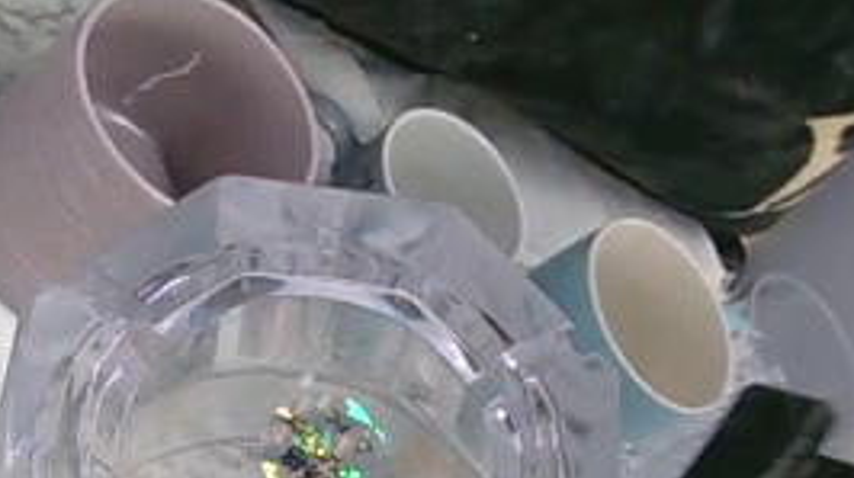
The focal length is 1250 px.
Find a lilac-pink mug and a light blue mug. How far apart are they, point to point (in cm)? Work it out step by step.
Lilac-pink mug: pixel (168, 94), depth ≈ 44.9 cm
Light blue mug: pixel (637, 303), depth ≈ 49.3 cm
Gap in the image plane ≈ 19.4 cm
Depth gap = 49.3 - 44.9 = 4.4 cm
Distance = √(gap in the image plane² + depth gap²) = √(19.4² + 4.4²) = 19.9 cm
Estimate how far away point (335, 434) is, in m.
0.126
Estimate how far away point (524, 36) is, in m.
0.503
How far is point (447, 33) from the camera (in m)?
0.508
